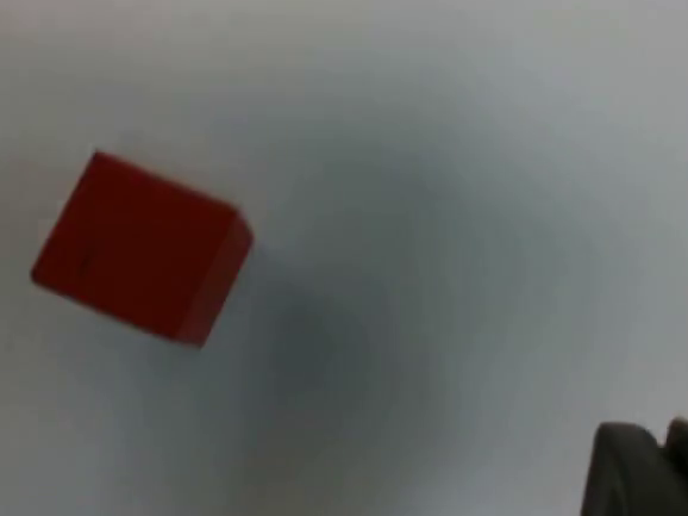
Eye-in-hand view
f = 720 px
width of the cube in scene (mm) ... 65
